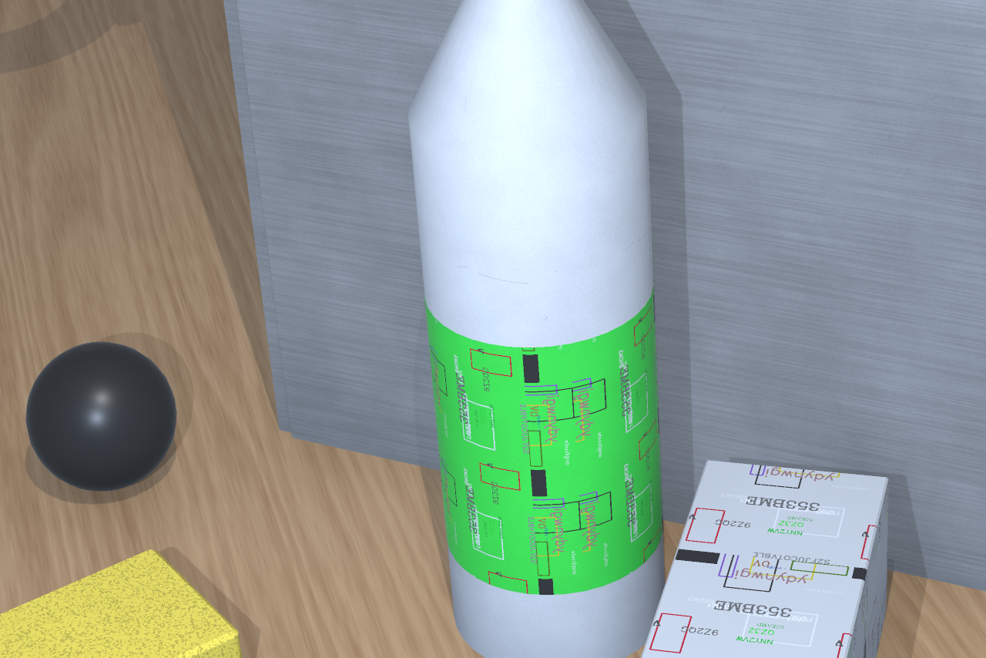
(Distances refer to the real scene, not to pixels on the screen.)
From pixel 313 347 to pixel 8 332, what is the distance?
0.207 m

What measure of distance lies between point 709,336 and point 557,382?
11.7 cm

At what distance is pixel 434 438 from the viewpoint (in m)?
1.174

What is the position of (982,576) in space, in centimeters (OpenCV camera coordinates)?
(20.1, 10.2, 108.0)

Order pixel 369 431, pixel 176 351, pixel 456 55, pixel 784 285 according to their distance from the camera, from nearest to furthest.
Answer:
pixel 456 55, pixel 784 285, pixel 369 431, pixel 176 351

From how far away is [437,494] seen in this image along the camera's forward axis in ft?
3.827

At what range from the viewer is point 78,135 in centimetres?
148.7

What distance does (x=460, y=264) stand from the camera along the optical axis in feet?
3.171

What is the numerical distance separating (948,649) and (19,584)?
0.393 meters

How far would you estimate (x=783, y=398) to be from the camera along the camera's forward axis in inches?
42.43

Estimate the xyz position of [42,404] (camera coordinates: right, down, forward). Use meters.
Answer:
(-0.197, 0.033, 1.152)

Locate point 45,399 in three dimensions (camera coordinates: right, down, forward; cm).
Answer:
(-19.6, 3.1, 115.2)

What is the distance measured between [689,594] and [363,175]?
0.246 meters

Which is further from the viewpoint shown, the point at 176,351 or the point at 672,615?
the point at 176,351

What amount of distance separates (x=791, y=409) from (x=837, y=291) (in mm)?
63

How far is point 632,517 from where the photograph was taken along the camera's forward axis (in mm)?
1030

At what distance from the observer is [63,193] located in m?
1.429

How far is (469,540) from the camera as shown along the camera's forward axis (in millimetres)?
1039

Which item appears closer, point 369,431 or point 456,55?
point 456,55

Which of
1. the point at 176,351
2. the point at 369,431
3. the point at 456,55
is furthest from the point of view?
the point at 176,351

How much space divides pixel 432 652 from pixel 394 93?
230 millimetres

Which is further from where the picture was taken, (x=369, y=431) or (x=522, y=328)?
(x=369, y=431)

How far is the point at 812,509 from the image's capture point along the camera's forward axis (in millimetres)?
1024
